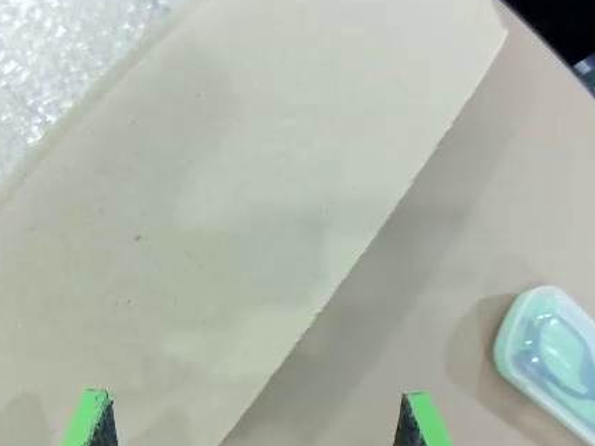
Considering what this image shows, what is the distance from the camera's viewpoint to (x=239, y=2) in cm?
17.4

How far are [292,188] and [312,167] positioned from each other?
1.3 cm

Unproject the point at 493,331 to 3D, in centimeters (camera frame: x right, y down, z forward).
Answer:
(11.7, 6.3, 28.3)

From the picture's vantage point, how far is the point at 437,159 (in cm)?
29.1

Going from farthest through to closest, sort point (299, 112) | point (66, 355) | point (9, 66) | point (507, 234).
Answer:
point (507, 234)
point (9, 66)
point (299, 112)
point (66, 355)

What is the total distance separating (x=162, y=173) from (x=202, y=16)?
5.8 cm

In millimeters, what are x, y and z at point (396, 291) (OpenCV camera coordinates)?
(54, 36, 270)

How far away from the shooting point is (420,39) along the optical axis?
9.16 inches

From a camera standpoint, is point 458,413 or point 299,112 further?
point 458,413

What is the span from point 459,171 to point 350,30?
126 mm

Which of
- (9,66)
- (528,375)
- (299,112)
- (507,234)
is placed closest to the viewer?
(299,112)

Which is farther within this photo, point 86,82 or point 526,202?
point 526,202

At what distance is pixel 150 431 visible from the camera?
7.11 inches

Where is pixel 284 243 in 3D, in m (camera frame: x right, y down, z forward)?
(-0.005, 0.008, 0.203)

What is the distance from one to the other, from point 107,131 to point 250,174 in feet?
0.184

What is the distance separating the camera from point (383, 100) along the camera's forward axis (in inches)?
8.79

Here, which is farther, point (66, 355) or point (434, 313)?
point (434, 313)

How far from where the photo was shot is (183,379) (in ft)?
0.607

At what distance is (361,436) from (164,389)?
12.1 centimetres

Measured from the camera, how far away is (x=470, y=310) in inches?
11.04

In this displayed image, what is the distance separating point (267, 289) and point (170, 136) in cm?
7.3

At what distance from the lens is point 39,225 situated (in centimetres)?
14.5

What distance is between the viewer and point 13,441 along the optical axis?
14.8 centimetres
